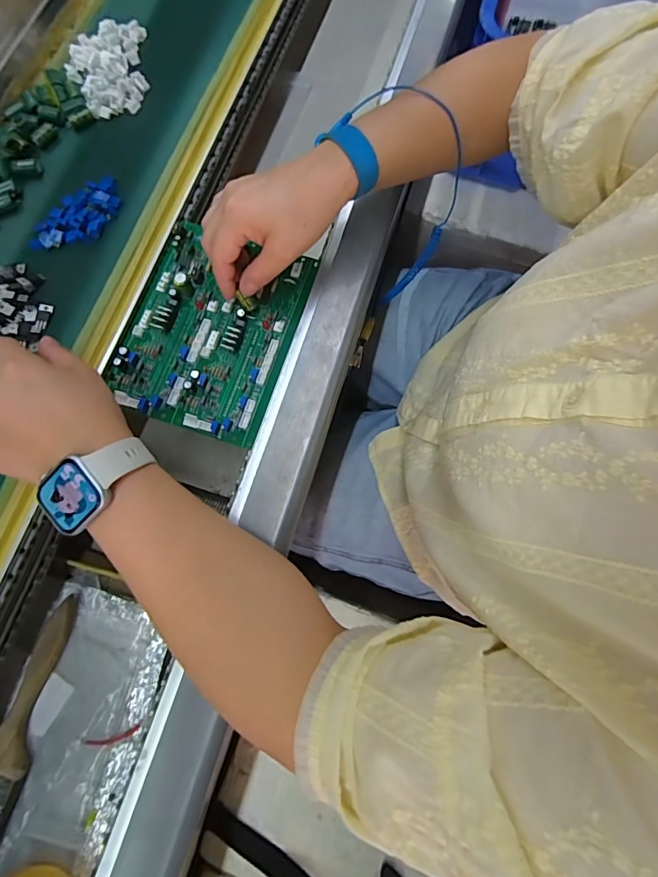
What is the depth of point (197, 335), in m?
0.368
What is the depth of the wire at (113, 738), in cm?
37.1
